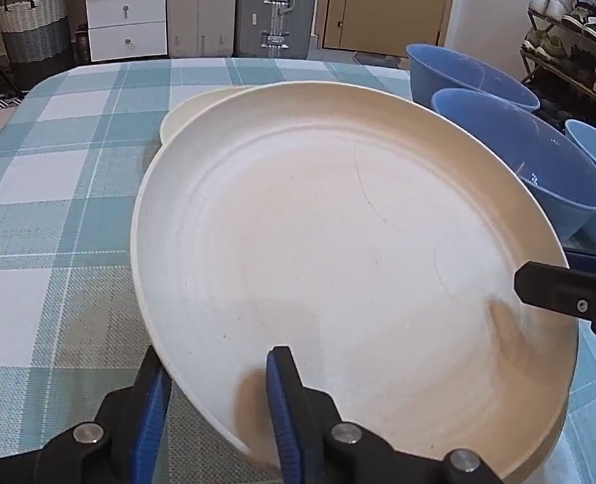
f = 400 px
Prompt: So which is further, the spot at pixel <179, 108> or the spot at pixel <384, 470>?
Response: the spot at pixel <179, 108>

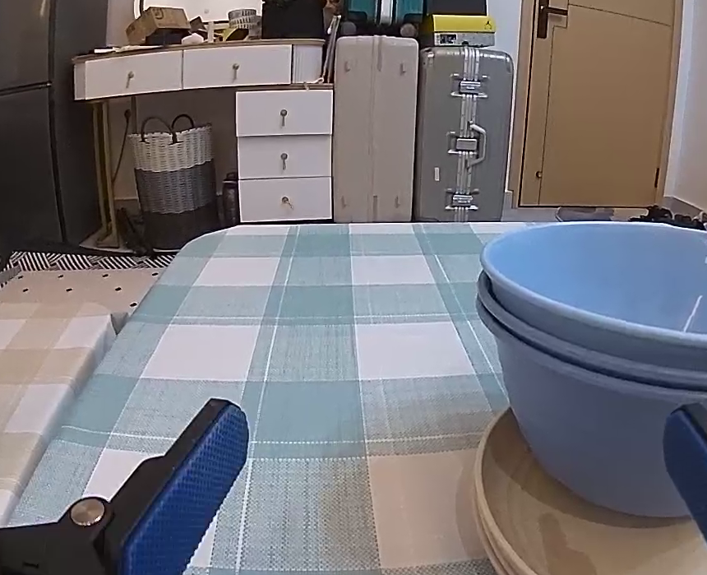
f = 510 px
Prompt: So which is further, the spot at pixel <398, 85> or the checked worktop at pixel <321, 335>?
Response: the spot at pixel <398, 85>

